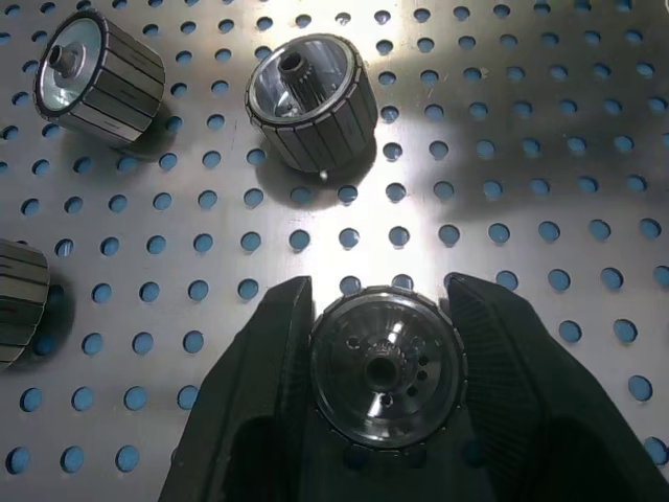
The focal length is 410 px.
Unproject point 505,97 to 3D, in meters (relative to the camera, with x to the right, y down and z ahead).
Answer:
(0.057, -0.052, 0.137)

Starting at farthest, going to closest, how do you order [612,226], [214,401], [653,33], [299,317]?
1. [653,33]
2. [612,226]
3. [299,317]
4. [214,401]

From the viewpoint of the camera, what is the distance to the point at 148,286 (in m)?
0.124

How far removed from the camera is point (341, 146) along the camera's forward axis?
0.118 metres

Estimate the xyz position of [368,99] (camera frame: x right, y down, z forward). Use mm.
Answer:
(9, -44, 117)

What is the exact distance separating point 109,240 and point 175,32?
0.087 m

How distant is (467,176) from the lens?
128 mm

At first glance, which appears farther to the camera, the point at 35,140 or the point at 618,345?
the point at 35,140

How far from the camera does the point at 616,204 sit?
0.122m

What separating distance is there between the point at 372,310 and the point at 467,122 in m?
0.075

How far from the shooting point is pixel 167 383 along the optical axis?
114 mm

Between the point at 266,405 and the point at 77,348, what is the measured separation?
84mm

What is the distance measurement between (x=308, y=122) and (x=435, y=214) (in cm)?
4.7

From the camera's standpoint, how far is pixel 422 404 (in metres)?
0.093

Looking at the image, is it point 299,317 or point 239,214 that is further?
point 239,214

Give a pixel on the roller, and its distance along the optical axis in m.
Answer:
(385, 369), 0.095 m

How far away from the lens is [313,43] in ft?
0.391

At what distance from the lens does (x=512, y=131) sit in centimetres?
13.3
